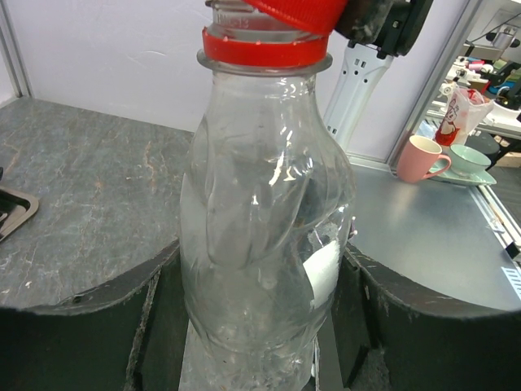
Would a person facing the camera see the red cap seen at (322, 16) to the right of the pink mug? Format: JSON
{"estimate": "yes"}
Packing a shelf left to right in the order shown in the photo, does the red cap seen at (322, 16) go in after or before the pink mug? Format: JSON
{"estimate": "before"}
